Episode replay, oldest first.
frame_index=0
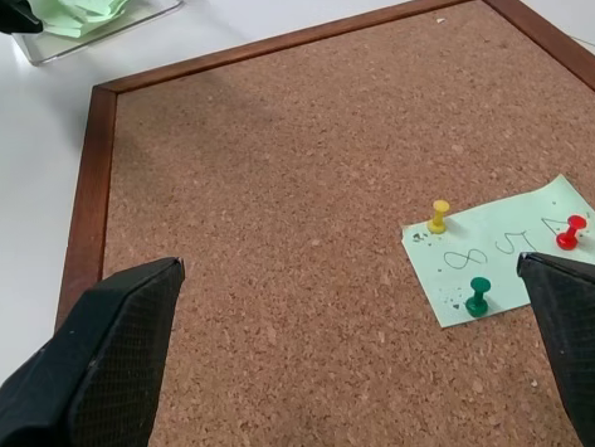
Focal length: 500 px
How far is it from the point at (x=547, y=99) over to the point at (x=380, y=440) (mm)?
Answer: 194 mm
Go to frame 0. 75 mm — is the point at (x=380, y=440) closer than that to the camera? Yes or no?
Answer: no
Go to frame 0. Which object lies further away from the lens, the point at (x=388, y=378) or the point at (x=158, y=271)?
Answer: the point at (x=388, y=378)
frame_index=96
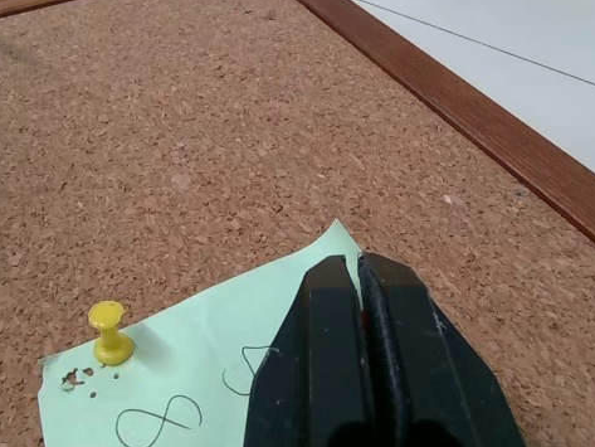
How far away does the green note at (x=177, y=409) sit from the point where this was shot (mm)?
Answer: 96 mm
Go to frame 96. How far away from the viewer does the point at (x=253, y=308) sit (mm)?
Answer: 110 mm
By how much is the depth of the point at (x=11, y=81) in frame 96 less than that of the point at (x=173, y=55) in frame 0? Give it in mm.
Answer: 192 mm
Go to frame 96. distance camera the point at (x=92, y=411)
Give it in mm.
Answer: 96 mm
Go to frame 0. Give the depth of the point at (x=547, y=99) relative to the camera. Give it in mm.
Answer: 251 mm
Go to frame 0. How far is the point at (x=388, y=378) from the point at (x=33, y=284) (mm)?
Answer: 172 mm
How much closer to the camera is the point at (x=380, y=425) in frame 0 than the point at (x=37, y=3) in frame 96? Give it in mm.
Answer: 63 mm
